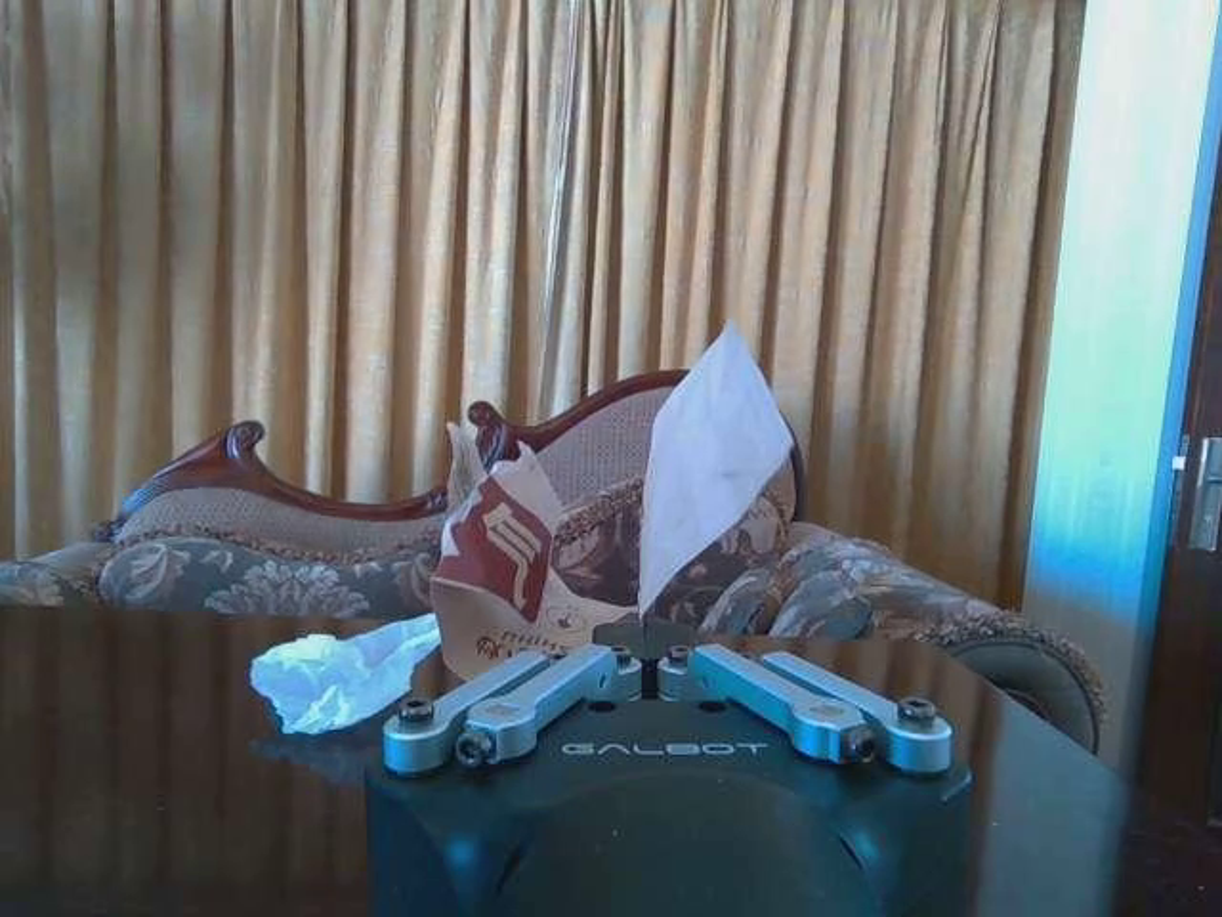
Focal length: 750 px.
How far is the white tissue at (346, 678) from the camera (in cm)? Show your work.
Physical size ≈ 9.2 cm
Edge pixels: (258, 693), (413, 667)
Size in pixels = √((413 - 258)² + (693 - 667)²) = 157 px
Distance from the camera = focal length × physical size / size in pixels = 750 × 9.2 / 157 = 43.9 cm
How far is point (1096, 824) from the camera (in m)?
0.398
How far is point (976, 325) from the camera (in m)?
2.457
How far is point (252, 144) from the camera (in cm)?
220.6
